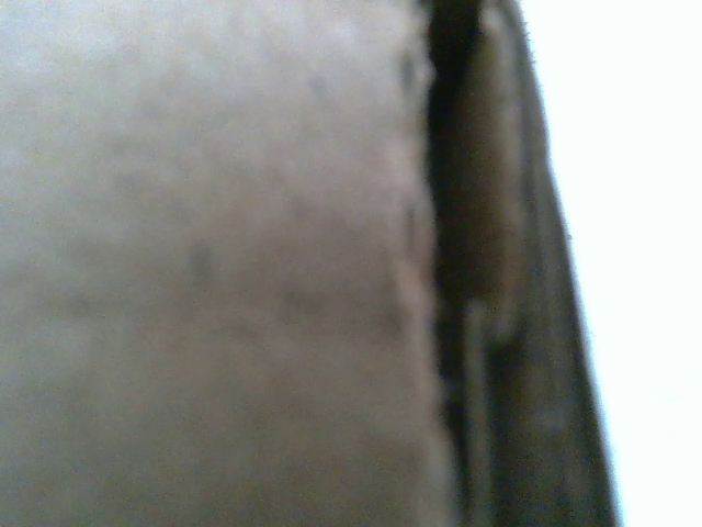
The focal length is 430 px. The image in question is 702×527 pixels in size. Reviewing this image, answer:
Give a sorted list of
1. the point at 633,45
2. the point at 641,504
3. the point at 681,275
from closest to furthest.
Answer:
the point at 641,504
the point at 681,275
the point at 633,45

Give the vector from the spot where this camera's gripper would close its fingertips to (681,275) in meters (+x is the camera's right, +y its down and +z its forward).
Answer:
(0.167, -0.032, 0.123)

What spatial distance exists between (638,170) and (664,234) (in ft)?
0.117

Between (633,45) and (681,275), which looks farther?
(633,45)

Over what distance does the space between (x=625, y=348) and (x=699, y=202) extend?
0.307 ft

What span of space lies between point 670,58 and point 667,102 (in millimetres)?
29

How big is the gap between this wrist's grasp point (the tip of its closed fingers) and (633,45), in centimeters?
27.3

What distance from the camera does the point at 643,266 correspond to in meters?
0.215

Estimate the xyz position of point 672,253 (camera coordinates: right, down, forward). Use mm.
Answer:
(165, -7, 219)

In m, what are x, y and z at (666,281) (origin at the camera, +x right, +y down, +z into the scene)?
(0.158, 0.007, 0.215)

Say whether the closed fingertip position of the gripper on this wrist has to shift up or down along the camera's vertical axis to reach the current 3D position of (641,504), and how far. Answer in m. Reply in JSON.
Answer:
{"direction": "down", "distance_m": 0.069}

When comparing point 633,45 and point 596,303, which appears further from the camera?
point 633,45

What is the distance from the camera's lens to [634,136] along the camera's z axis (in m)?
0.231

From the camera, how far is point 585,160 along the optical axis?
22.3 centimetres

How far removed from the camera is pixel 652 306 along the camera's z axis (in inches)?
8.29

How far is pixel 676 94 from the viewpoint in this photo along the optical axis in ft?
0.788

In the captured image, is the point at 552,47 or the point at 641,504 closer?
the point at 641,504

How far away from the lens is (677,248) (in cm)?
21.9

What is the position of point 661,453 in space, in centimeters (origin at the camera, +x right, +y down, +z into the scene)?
(14.2, 8.5, 19.6)

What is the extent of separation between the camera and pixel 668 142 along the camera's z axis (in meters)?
0.233

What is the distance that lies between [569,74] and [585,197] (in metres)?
0.071

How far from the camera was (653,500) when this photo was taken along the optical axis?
191 mm

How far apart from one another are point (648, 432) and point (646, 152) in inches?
5.63

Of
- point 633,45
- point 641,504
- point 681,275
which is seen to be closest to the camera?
point 641,504

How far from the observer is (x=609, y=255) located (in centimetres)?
21.3

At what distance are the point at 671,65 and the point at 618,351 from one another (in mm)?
170
